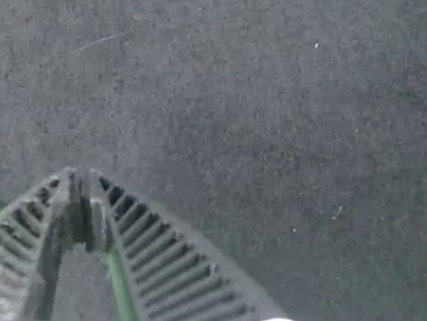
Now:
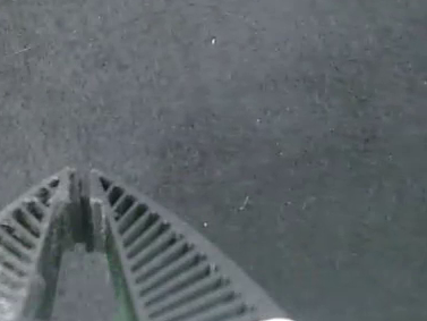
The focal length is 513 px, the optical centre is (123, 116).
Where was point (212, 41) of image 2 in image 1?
[316, 44]
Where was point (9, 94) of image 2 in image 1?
[102, 77]
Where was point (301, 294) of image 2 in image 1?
[388, 311]
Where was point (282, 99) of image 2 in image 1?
[384, 111]
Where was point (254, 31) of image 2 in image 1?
[360, 38]
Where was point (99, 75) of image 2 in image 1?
[195, 67]
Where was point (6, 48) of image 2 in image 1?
[102, 30]
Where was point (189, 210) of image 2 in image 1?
[278, 214]
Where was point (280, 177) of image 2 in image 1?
[376, 191]
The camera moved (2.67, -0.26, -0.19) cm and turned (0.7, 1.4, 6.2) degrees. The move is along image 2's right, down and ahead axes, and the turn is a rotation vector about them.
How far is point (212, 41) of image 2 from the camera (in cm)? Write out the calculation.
Same point in image 1: (316, 44)
Lens distortion: small
With the camera's turn undone = (316, 44) rotated by (-0.7, -1.4, -6.2) degrees = (293, 31)
Disparity in x = 293 - 212 = 81 px
Pixels from centre = 293 - 123 = 170 px
Depth = (focal length * move right - pixels from centre * move ahead) / disparity = (513 * 2.67 - 170 * (-0.19)) / 81 = (1369.71 - (-32.3)) / 81 = 1402.01 / 81 = 17.3 cm
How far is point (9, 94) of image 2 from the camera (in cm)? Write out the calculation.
Same point in image 1: (102, 77)
Lens distortion: small
With the camera's turn undone = (102, 77) rotated by (-0.7, -1.4, -6.2) degrees = (86, 86)
Disparity in x = 86 - 9 = 77 px
Pixels from centre = 86 - 123 = -37 px
Depth = (focal length * move right - pixels from centre * move ahead) / disparity = (513 * 2.67 - (-37) * (-0.19)) / 77 = (1369.71 - 7.03) / 77 = 1362.68 / 77 = 17.7 cm
